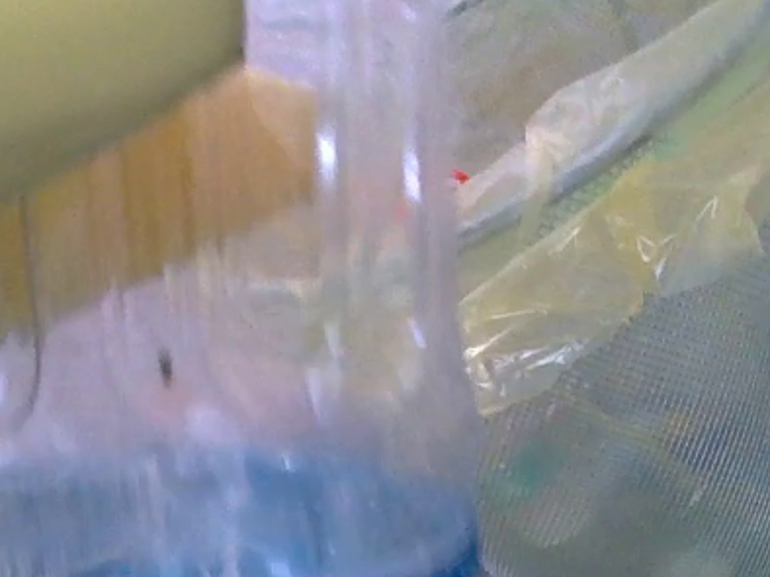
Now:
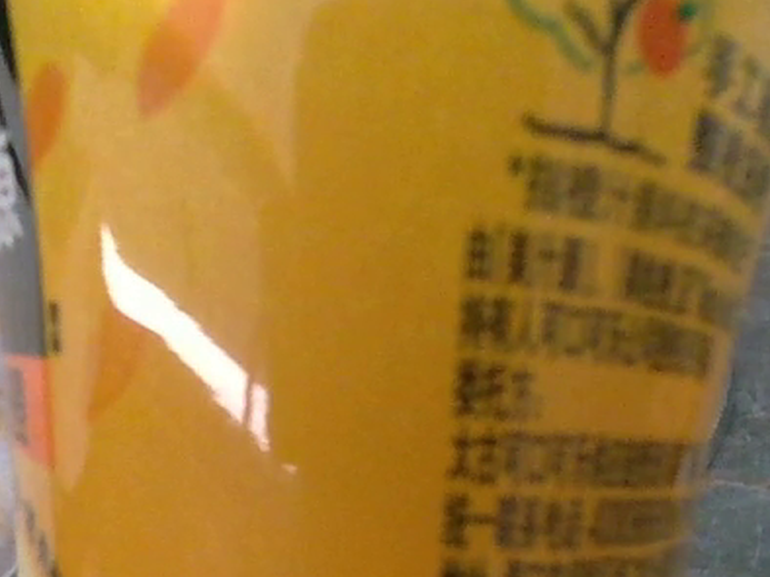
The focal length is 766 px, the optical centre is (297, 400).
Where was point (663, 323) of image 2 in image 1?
moved
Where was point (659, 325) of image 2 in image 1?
moved
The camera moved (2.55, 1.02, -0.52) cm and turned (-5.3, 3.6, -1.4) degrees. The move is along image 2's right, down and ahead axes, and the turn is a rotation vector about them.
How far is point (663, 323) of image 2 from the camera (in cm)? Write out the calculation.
In image 1: it moved, so can't triangulate
Estimated depth ≈ 5.2 cm
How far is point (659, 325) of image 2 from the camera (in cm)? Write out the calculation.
In image 1: it moved, so can't triangulate
Estimated depth ≈ 5.2 cm
